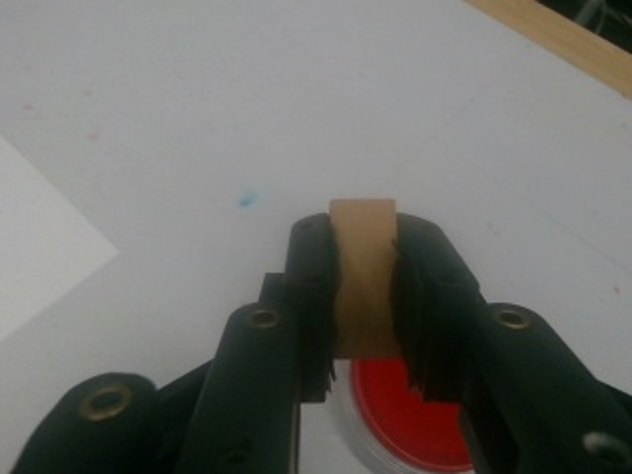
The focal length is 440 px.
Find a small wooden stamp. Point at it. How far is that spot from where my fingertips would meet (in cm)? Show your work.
Where the fingertips would meet: at (360, 264), depth ≈ 11.2 cm
Small wooden stamp: at (359, 279), depth ≈ 9.5 cm
Ahead = object depth − fingertip depth = 9.5 − 11.2 = -1.7 cm
Right of the fingertips ≈ -0.1 cm
Down from the fingertips ≈ 0.2 cm
Total distance = √(ahead² + right² + down²) = √((-1.7)² + (-0.1)² + 0.2²) = 1.7 cm
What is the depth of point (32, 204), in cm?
21.4
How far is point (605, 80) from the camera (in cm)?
33.3
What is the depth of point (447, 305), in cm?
7.5
